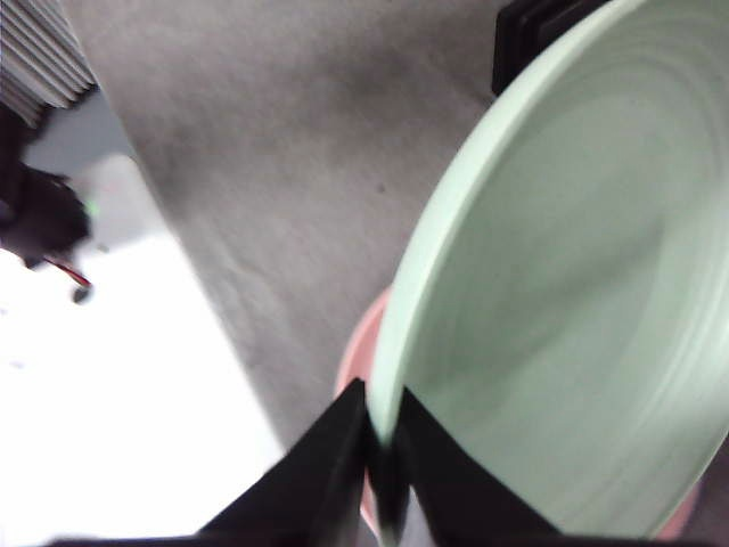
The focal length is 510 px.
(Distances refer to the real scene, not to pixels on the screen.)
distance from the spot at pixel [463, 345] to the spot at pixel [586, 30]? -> 8.0cm
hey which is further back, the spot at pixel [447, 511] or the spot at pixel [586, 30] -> the spot at pixel [586, 30]
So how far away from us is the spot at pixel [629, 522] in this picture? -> 18.2cm
